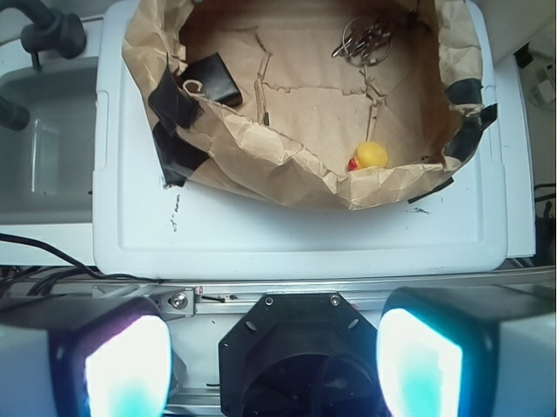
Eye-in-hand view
Pixel <307, 255> closer than 60 cm to the lens? Return a boolean.
True
Work out how far the yellow duck at <370, 155> is from the camera's viewpoint. A rough figure will do. Reply in plain English.
Close to 27 cm.
What distance is there between the yellow duck at <370, 155> and pixel <379, 21>? A rough figure will do. Reply in plain English.
~14 cm
Which sits closer to the camera, pixel <372, 226> or pixel <285, 169>, in this frame? Reply in plain English.
Looks like pixel <285, 169>.
How far from the camera would you say pixel <391, 31> is? A rough figure will do. Reply in plain English.
Roughly 28 cm from the viewpoint.
